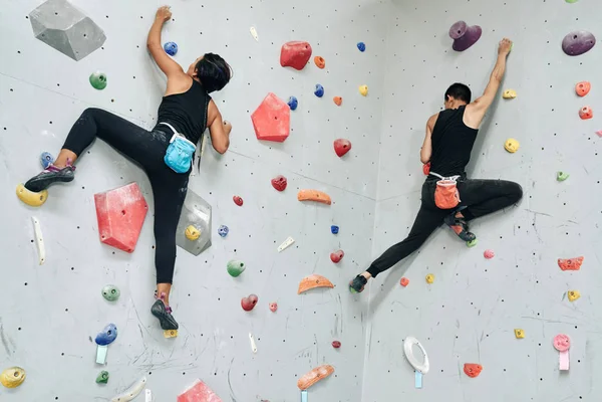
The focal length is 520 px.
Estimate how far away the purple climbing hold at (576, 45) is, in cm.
257.2
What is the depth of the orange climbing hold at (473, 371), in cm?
264.3
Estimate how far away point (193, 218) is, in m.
2.363
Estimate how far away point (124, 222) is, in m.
2.098
